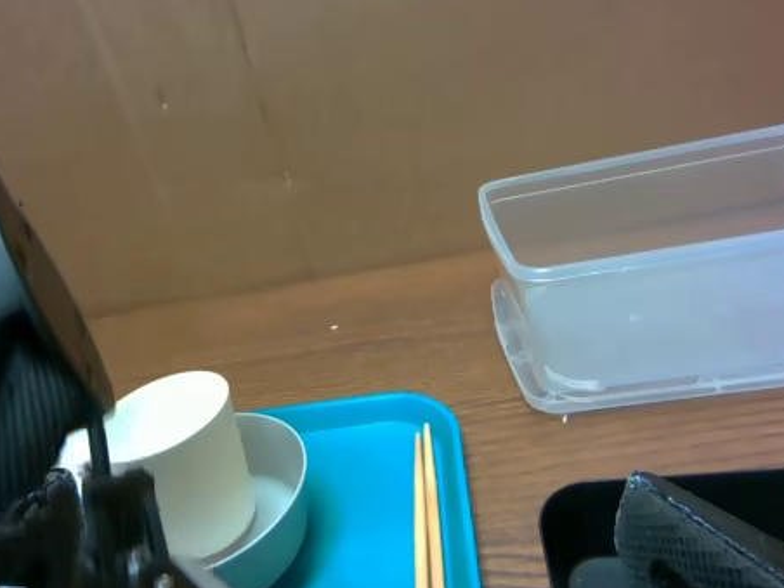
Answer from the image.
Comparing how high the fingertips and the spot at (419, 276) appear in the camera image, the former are lower.
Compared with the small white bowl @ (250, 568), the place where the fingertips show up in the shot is higher.
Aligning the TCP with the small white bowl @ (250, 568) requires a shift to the left.
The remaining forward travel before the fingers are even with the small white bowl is 0.120 metres.
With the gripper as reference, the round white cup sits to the left.
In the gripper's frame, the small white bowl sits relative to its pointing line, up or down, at 0.163 metres down.
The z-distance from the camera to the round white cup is 0.288 metres.
